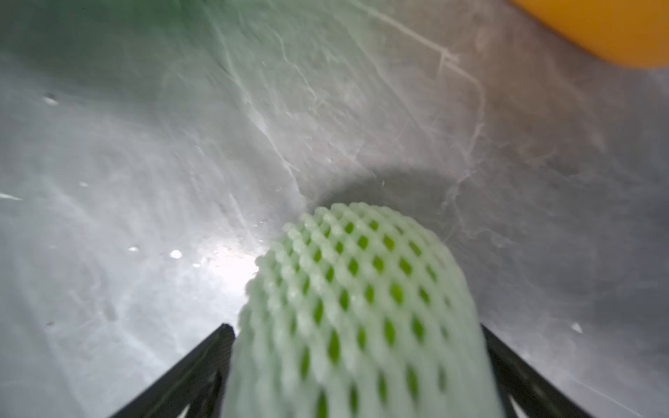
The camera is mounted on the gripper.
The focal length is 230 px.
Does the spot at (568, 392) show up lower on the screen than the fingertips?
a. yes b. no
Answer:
a. yes
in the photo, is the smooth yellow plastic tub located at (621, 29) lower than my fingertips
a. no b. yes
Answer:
a. no
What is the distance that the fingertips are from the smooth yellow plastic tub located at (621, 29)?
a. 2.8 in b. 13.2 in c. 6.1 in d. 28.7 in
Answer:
c. 6.1 in
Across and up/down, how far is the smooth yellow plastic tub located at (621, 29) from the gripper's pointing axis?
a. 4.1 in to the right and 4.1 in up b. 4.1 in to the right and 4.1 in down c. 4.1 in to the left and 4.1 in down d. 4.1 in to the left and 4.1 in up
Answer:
a. 4.1 in to the right and 4.1 in up
